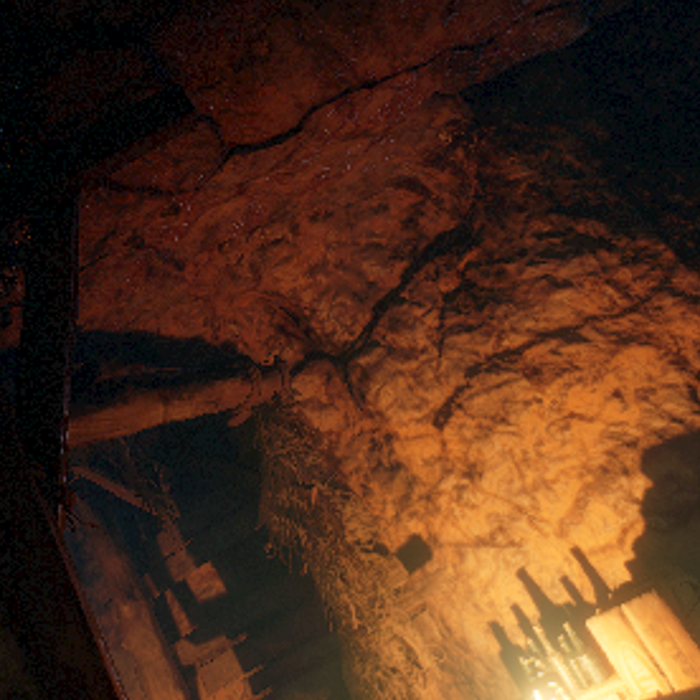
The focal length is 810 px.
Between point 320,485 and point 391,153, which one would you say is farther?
point 320,485

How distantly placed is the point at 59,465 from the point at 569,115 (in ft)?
16.0

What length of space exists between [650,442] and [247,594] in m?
4.18

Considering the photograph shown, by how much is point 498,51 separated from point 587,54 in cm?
103

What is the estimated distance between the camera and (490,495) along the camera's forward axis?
7.46 m

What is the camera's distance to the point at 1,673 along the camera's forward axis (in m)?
2.85

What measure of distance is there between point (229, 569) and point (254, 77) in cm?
585

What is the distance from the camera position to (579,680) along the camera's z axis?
6.76 metres

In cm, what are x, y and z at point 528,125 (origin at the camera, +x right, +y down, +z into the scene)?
(136, -177, 629)

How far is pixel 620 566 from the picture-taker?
7177mm

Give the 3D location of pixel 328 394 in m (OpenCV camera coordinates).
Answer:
(-0.25, 0.34, 7.87)

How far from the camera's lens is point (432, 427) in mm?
7431

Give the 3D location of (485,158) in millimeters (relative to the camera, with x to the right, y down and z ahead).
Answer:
(1051, -1556, 6454)

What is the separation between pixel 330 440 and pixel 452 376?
51.8 inches

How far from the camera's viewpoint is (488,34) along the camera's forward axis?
552cm

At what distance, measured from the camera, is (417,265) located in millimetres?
7293

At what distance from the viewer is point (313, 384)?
25.8ft

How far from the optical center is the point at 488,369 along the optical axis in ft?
23.6

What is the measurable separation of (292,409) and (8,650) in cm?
501
